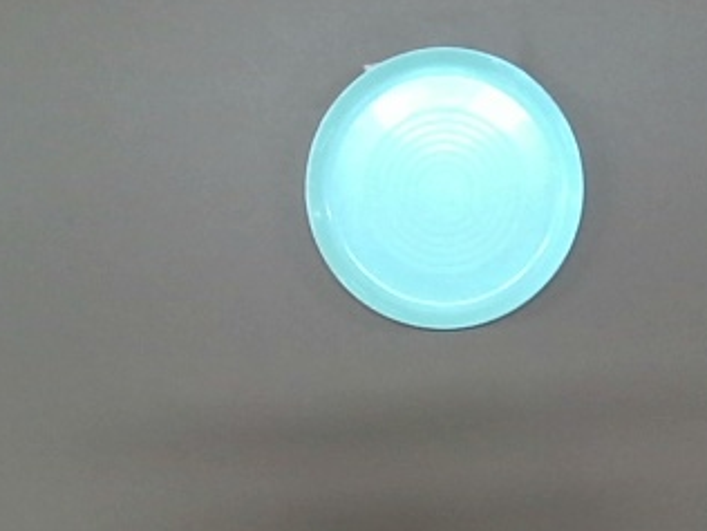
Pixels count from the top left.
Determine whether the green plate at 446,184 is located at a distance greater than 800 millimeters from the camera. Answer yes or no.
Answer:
No
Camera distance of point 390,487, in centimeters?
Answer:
60.7
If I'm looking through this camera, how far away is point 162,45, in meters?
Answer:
0.608
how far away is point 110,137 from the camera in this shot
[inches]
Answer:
24.2
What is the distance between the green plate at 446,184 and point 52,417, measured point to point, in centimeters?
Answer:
32.3
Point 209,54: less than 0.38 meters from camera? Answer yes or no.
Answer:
No
